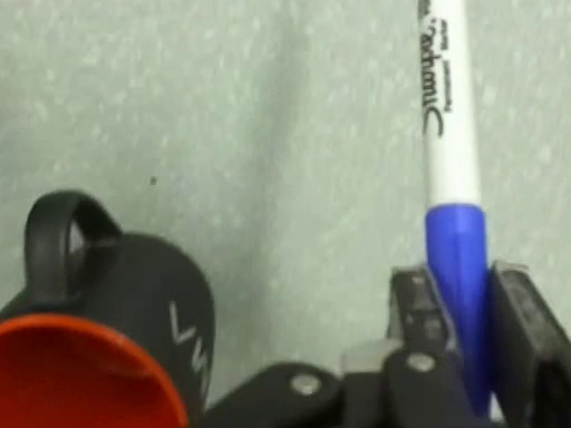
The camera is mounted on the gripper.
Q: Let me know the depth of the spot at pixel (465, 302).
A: Roughly 0.159 m.
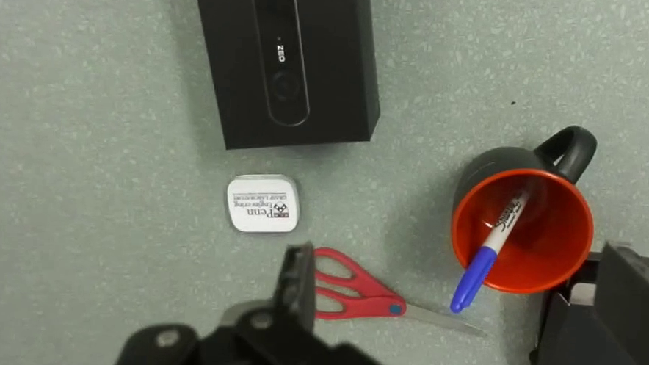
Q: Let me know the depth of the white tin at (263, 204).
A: Roughly 0.460 m.
